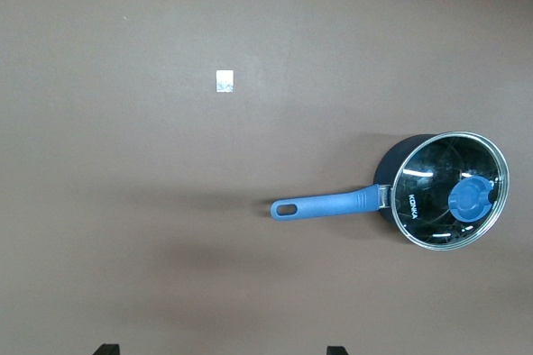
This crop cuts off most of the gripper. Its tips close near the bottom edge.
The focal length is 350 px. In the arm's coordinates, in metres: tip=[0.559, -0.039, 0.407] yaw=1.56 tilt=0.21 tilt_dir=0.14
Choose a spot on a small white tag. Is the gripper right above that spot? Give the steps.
Small white tag: at (224, 80)
Going straight down, the gripper lands at: (232, 184)
Gap right in the image ≈ -0.008 m
Gap up in the image ≈ 0.157 m
Image right, in the arm's axes = (cos(yaw), sin(yaw)) = (cos(1.56), sin(1.56)) = (0.011, 1.000)
Image up, in the arm's axes = (-sin(yaw), cos(yaw)) = (-1.000, 0.011)
Move = gap right × image right + gap up × image up = -0.008 × (0.011, 1.000) + 0.157 × (-1.000, 0.011) = (-0.157, -0.006) m
New position = tip + move = (0.559, -0.039) + (-0.157, -0.006) = (0.402, -0.045) m
Distance to move = √((-0.157)² + (-0.006)²) = 0.157 m
Lined up (within 0.02 m)? 0.157 ≥ 0.02, so no
